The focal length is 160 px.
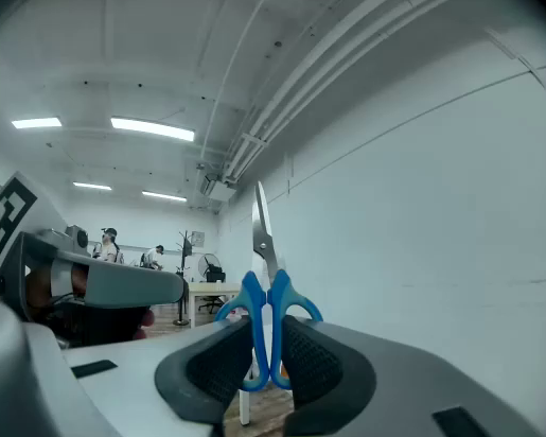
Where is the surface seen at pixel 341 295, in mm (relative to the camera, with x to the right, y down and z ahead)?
(560, 604, 1143)

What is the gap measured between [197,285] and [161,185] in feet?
11.970

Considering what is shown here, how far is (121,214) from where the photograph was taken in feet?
13.222

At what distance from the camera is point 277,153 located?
8.727 feet

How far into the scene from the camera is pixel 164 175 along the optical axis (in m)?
4.113

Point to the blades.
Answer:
(262,230)

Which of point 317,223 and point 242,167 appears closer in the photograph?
point 317,223

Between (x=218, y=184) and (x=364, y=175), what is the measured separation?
3058 millimetres

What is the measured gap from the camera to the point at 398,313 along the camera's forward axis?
29.39 inches

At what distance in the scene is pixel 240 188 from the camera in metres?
4.220

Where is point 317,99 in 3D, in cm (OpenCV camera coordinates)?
(60.4, -162.0, 191.1)

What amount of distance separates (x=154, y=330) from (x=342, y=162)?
3.462 m

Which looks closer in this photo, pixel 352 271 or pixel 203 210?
pixel 352 271

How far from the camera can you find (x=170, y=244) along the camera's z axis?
4700mm

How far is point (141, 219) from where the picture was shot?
4.363m

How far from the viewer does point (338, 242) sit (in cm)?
129.9

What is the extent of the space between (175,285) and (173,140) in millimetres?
3888
